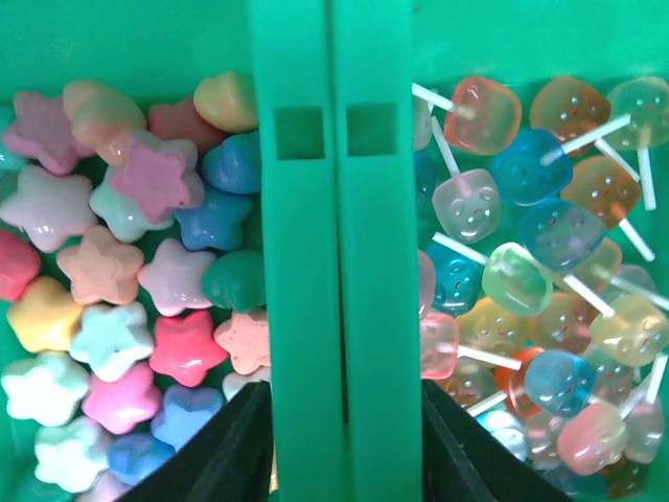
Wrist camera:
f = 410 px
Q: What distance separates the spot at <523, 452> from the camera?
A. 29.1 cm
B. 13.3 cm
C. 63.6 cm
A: B
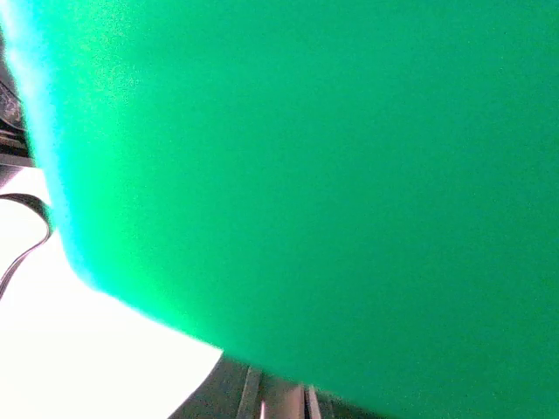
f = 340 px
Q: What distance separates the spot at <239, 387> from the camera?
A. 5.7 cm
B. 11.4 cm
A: A
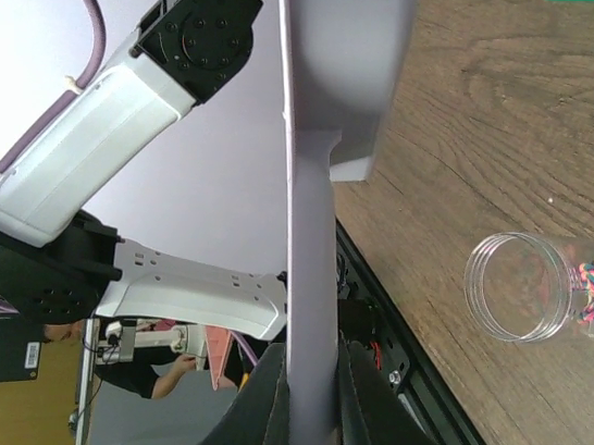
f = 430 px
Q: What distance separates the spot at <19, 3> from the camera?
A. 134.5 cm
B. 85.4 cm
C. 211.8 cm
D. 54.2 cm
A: D
